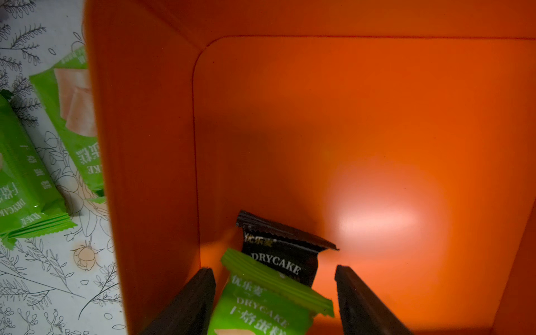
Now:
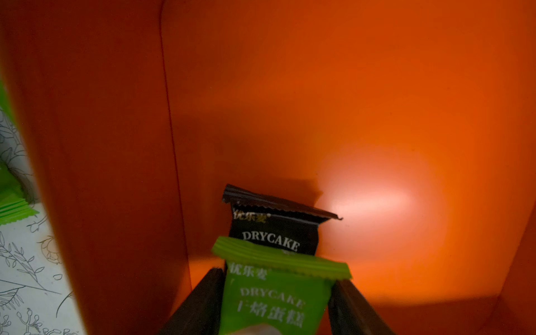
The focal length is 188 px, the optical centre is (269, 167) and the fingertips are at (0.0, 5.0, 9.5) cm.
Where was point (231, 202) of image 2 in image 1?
[244, 226]
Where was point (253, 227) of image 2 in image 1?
[261, 250]
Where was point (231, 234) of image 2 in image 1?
[242, 251]
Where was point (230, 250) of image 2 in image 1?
[236, 263]
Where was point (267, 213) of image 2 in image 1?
[273, 239]
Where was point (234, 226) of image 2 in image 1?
[245, 247]
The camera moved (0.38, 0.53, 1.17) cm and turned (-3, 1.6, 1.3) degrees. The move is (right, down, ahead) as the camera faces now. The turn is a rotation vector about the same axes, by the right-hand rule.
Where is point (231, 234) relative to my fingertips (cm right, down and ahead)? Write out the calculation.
Same point in image 1: (242, 251)
Lens distortion: small
Without the rotation = (242, 251) rotated by (3, -1.6, -1.3) degrees = (239, 240)
Parallax in x = 239 - 231 = 8 px, too small to triangulate
Estimated depth ≈ 8.7 cm
Right of the camera ≈ -1.8 cm
Down from the camera ≈ 2.9 cm
Offset = (right, down, depth) - fingertips = (-1.8, 2.9, 8.7) - (0.0, 5.0, 9.5) = (-1.8, -2.1, -0.8) cm
Between the fingers? no
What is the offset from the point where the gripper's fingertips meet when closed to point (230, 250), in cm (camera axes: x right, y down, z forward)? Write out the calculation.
Same point in image 1: (236, 263)
Lens distortion: small
Without the rotation = (236, 263) rotated by (3, -1.6, -1.3) degrees = (233, 252)
Parallax in x = 233 - 230 = 3 px, too small to triangulate
Estimated depth ≈ 7.5 cm
Right of the camera ≈ -1.6 cm
Down from the camera ≈ 3.1 cm
Offset = (right, down, depth) - fingertips = (-1.6, 3.1, 7.5) - (0.0, 5.0, 9.5) = (-1.6, -1.9, -2.0) cm
Between the fingers? no
